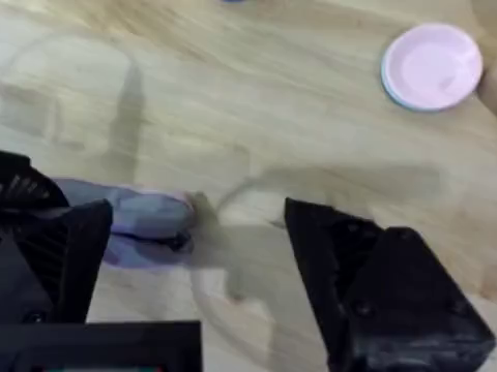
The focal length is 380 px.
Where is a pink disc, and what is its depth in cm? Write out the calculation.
Position in the image: (433, 58)
Edges: (432, 24), (432, 110)
Size in pixels = 110 − 24 = 86 px
True size ≈ 7.9 cm
Distance = focal length × true size / size in pixels = 380 × 7.9 / 86 = 34.9 cm
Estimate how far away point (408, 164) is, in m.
0.354
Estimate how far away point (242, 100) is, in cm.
38.8
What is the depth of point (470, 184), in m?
0.343
